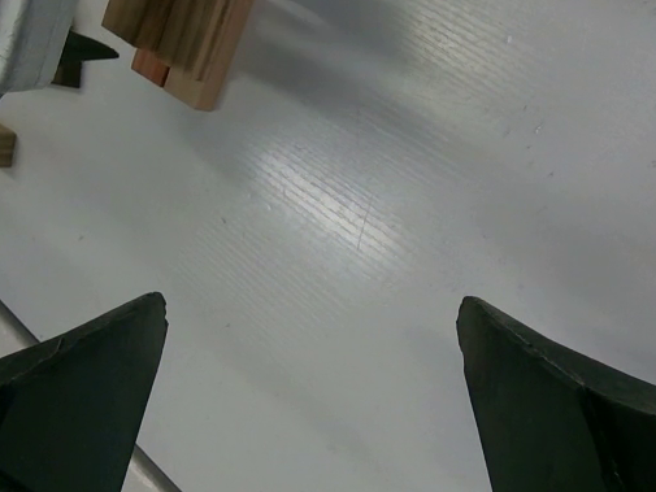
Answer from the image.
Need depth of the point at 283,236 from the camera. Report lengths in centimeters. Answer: 30.5 cm
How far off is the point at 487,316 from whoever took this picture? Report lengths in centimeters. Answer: 12.3 cm
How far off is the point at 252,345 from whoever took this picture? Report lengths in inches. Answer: 12.8 in
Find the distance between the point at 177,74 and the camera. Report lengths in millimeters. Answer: 306 mm
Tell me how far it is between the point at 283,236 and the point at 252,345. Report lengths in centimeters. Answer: 7.5 cm
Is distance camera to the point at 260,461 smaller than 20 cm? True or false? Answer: false
